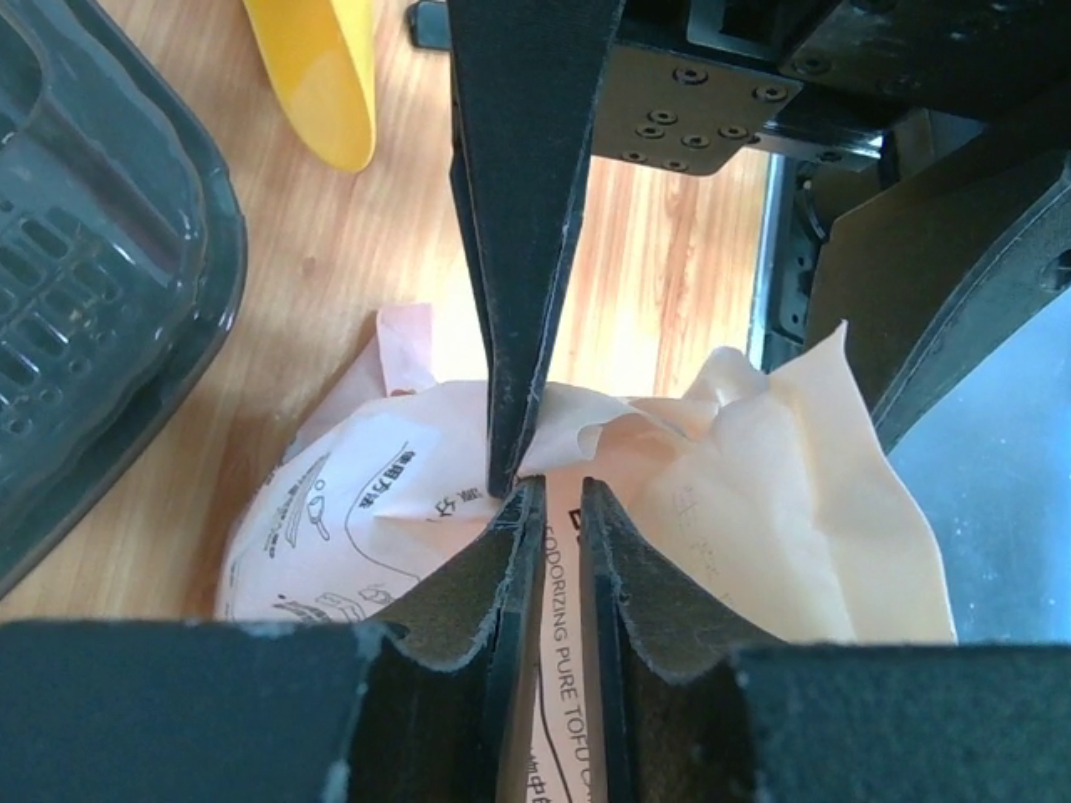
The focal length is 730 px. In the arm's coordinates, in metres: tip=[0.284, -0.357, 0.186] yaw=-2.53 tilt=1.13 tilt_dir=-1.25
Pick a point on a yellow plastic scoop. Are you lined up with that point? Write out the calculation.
Yellow plastic scoop: pixel (315, 67)
Spot straight below the gripper: (335, 506)
Offset right in the picture: about -0.028 m
Offset up in the picture: about 0.165 m
Picture right, in the arm's axes = (cos(yaw), sin(yaw)) = (cos(-2.53), sin(-2.53)) = (-0.819, -0.574)
Picture up, in the arm's axes = (-sin(yaw), cos(yaw)) = (0.574, -0.819)
Move = offset right * picture right + offset up * picture up = -0.028 * (-0.819, -0.574) + 0.165 * (0.574, -0.819) = (0.118, -0.119) m
Target = tip + move = (0.284, -0.357) + (0.118, -0.119) = (0.402, -0.476) m
Distance to move = sqrt(0.118^2 + (-0.119)^2) = 0.168 m
Lined up (within 0.02 m)? 0.168 >= 0.02, so no
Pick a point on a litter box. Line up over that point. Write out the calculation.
Litter box: pixel (44, 230)
Spot straight below the gripper: (335, 506)
Offset right in the picture: about -0.101 m
Offset up in the picture: about 0.068 m
Picture right, in the arm's axes = (cos(yaw), sin(yaw)) = (cos(-2.53), sin(-2.53)) = (-0.819, -0.574)
Picture up, in the arm's axes = (-sin(yaw), cos(yaw)) = (0.574, -0.819)
Move = offset right * picture right + offset up * picture up = -0.101 * (-0.819, -0.574) + 0.068 * (0.574, -0.819) = (0.122, 0.002) m
Target = tip + move = (0.284, -0.357) + (0.122, 0.002) = (0.406, -0.355) m
Distance to move = sqrt(0.122^2 + 0.002^2) = 0.122 m
Lined up before moving (within 0.02 m)? 0.122 >= 0.02, so no
